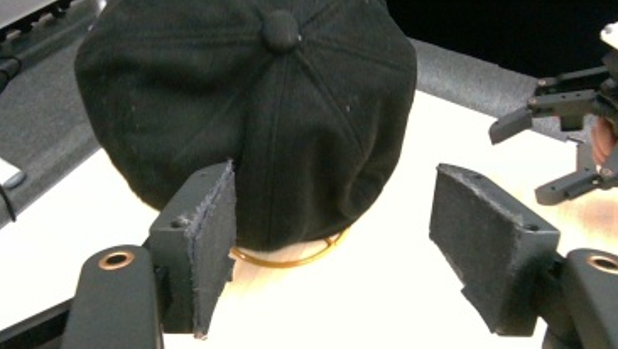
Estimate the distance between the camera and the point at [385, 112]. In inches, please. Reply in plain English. I'd say 8.4 in.
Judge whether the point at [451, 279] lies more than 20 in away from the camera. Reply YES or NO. NO
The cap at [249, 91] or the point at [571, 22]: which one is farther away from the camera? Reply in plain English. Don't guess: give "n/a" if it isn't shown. It's the point at [571, 22].
